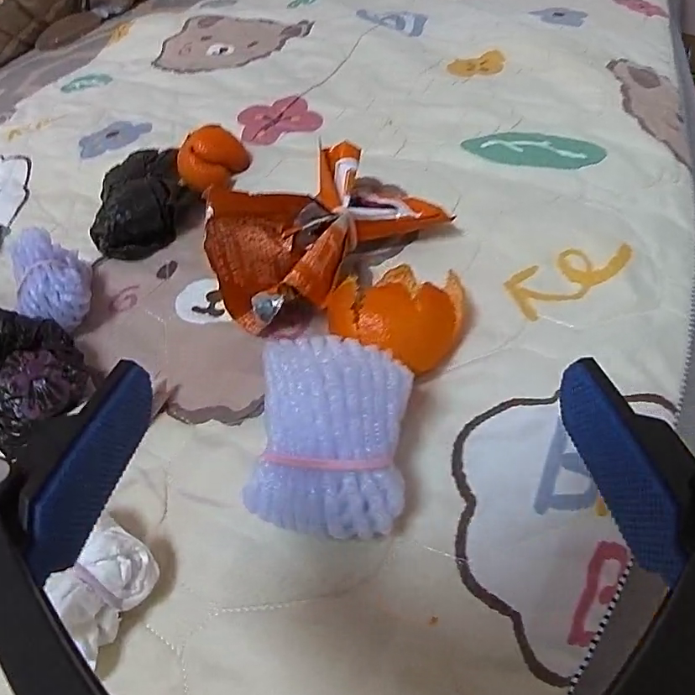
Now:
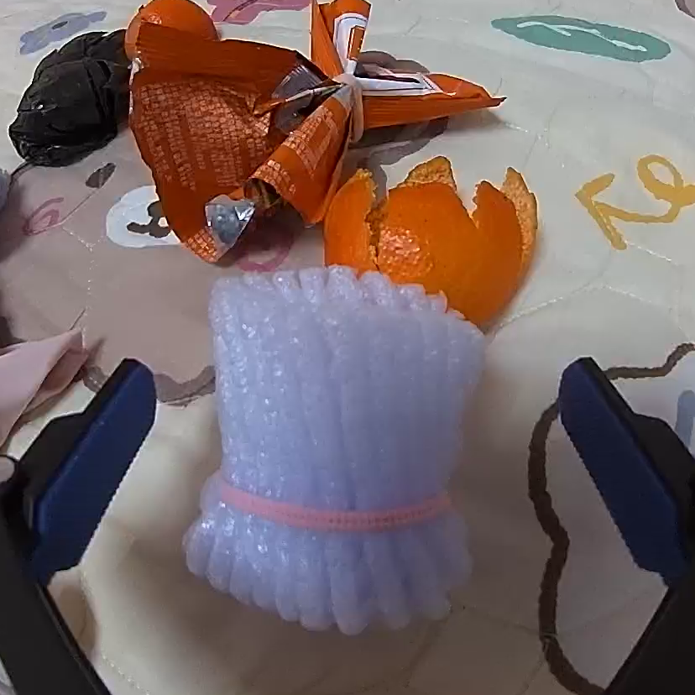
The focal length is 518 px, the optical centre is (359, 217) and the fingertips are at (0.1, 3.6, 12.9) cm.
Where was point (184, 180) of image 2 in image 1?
[236, 280]
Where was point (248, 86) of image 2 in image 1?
[278, 218]
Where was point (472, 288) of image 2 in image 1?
[416, 348]
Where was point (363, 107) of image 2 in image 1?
[356, 228]
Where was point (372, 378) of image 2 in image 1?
[346, 389]
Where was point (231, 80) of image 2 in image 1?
[266, 215]
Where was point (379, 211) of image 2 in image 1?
[360, 302]
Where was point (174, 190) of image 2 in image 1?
[229, 286]
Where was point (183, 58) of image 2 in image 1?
[235, 202]
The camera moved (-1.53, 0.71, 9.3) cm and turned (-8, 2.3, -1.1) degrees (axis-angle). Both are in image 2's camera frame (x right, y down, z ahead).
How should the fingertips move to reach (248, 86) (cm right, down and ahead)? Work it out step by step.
Same point in image 1: (278, 218)
Lens distortion: too large to triangulate
Estimated depth ≈ 16.8 cm
Right of the camera ≈ -3.7 cm
Down from the camera ≈ -4.4 cm
Offset = (right, down, depth) - fingertips = (-3.7, -4.4, 16.8) - (0.1, 3.6, 12.9) = (-3.8, -8.0, 3.9) cm
Between the fingers? no
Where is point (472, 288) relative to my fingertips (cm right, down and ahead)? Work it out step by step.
Same point in image 1: (416, 348)
Lens distortion: small
With the camera's turn undone = (416, 348) rotated by (8, -2.3, 1.1) degrees = (392, 274)
Disparity in x = 392 - 472 = -80 px
Pixels from centre = 392 - 359 = 33 px
Depth = (focal length · move right - pixels from centre · move ahead) / disparity = (518 · (-1.53) - 33 · 9.3) / (-80) = (-792.54 - 306.9) / (-80) = -1099.44 / (-80) = 13.7 cm
Right of the camera = (x - centre x) · depth / focal length = (472 - 359) · 13.7 / 518 = 3.0 cm
Down from the camera = (y - centre y) · depth / focal length = (288 - 217) · 13.7 / 518 = 1.9 cm
Offset = (right, down, depth) - fingertips = (3.0, 1.9, 13.7) - (0.1, 3.6, 12.9) = (2.9, -1.7, 0.8) cm
Between the fingers? maybe
